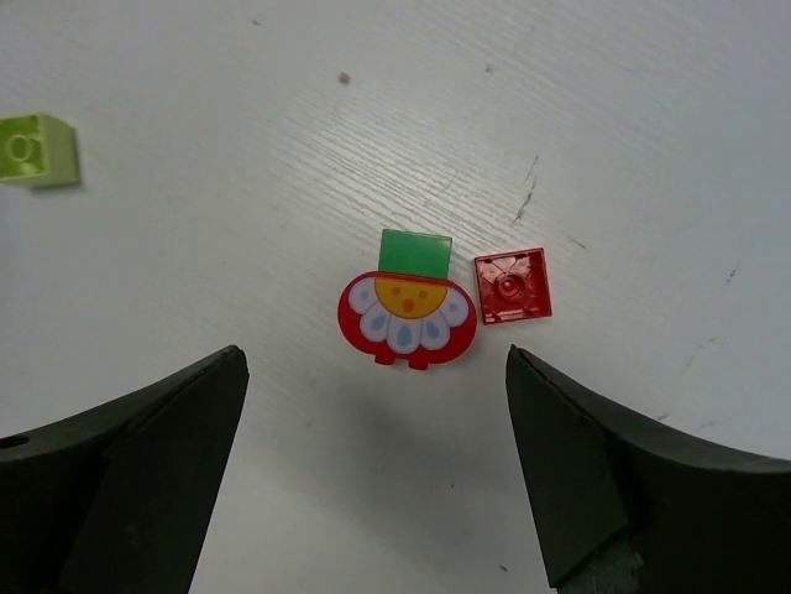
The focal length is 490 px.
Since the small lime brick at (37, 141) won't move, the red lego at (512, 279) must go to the left in the image to meet it.
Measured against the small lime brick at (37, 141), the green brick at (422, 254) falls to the right in the image.
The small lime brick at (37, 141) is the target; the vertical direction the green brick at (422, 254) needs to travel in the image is up.
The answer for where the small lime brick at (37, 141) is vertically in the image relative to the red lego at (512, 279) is up.
